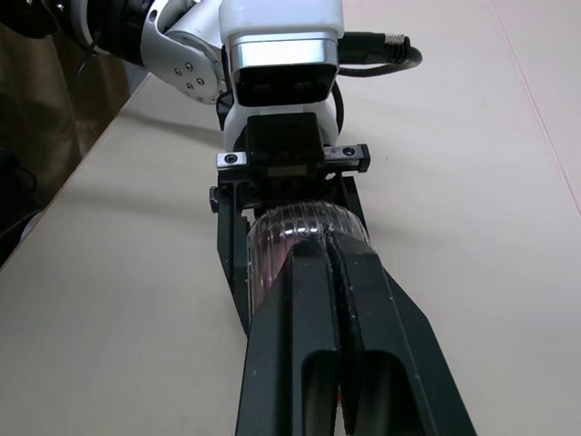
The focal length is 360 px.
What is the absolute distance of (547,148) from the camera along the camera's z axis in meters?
0.311

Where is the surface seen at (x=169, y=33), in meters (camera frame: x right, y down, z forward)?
(-0.080, -0.119, 0.228)

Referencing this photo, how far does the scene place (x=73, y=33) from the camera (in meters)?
0.241

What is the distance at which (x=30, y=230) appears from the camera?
22.7cm

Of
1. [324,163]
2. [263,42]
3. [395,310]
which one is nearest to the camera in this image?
[395,310]

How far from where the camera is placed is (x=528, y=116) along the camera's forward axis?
0.340 m

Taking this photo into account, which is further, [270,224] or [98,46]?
[98,46]

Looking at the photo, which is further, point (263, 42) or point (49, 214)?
point (49, 214)

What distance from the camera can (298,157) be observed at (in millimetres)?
156

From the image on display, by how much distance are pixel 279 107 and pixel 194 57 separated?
0.103 m

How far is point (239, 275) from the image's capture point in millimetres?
146

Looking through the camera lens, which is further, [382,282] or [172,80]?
[172,80]

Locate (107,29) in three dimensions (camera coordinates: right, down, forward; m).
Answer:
(-0.124, -0.127, 0.237)

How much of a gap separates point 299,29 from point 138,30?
166 mm

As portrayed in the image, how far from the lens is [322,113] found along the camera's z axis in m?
0.176

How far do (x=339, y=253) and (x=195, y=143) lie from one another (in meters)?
0.240

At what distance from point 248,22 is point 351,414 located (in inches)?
4.57

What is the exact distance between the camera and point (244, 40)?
119mm

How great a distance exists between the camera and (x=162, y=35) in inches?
8.91

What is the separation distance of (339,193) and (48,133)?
83.2 cm

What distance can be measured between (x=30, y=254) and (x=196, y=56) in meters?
0.160

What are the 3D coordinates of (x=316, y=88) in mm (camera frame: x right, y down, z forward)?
(9, -51, 141)

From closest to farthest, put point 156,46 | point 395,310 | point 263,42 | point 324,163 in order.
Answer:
point 395,310, point 263,42, point 324,163, point 156,46
